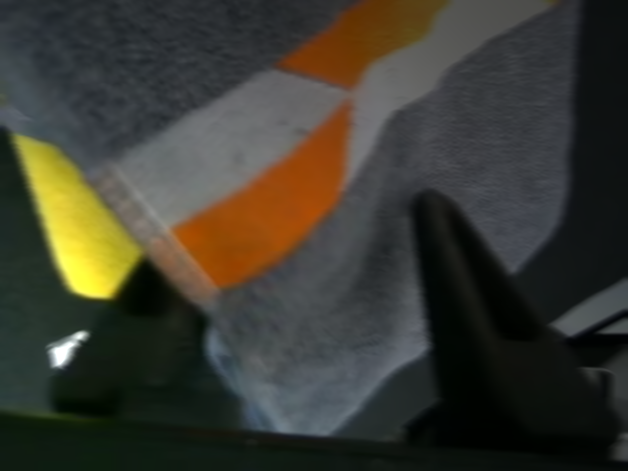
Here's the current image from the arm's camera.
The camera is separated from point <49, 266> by 14.6 cm.
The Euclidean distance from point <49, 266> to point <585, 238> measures 41.2 cm.
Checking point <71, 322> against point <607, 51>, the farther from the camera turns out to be point <607, 51>.
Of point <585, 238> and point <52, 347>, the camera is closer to point <52, 347>.
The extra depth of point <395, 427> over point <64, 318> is 19.0 cm.
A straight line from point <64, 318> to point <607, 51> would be 34.8 cm long.
